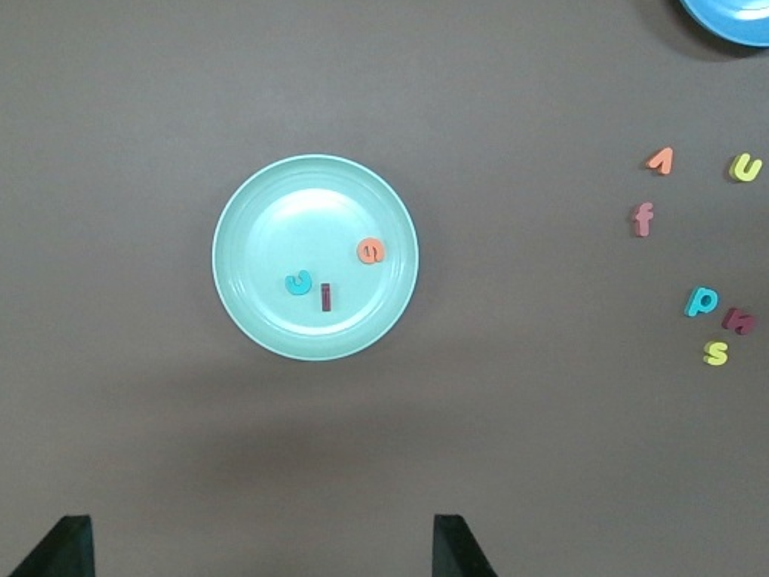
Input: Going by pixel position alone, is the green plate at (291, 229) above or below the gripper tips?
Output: Above
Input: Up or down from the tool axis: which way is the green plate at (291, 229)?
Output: Up
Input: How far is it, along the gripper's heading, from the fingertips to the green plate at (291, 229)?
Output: Roughly 0.414 metres
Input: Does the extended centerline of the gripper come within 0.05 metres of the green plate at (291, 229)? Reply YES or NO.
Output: NO
